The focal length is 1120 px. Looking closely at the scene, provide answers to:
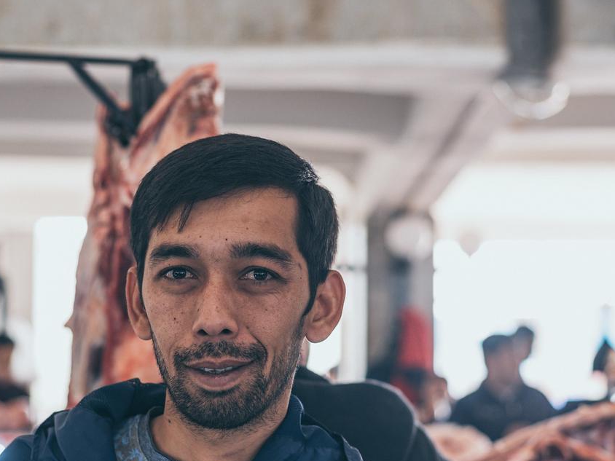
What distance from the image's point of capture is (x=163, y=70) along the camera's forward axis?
5.38m

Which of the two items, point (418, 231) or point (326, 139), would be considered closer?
point (326, 139)

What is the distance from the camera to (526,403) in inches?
230

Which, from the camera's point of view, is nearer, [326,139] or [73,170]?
[326,139]

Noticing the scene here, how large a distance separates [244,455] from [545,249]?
12.4m

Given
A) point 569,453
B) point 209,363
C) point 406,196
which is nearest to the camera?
point 209,363

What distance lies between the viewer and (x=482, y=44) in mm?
5194

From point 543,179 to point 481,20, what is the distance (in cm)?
520

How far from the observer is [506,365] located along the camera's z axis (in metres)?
5.82

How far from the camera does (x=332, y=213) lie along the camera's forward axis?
131 centimetres

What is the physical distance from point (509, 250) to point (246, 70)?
8450 millimetres

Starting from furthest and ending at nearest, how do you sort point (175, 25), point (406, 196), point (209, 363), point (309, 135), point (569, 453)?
point (406, 196)
point (309, 135)
point (175, 25)
point (569, 453)
point (209, 363)

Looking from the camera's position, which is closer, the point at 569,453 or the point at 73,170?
the point at 569,453

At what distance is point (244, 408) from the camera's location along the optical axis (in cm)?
120

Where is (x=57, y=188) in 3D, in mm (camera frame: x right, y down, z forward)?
(-2347, -398, 10431)

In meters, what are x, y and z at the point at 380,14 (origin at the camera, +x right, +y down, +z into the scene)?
(0.33, -0.98, 5.18)

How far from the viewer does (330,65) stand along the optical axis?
17.4 ft

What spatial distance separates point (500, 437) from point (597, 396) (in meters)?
1.45

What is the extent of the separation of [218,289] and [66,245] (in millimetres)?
11888

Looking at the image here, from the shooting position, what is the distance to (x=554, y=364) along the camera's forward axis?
532 inches

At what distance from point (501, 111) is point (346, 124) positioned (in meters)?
1.31

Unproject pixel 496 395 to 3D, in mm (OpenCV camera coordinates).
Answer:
(974, 856, 5873)

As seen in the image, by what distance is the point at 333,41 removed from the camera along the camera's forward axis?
5153 mm
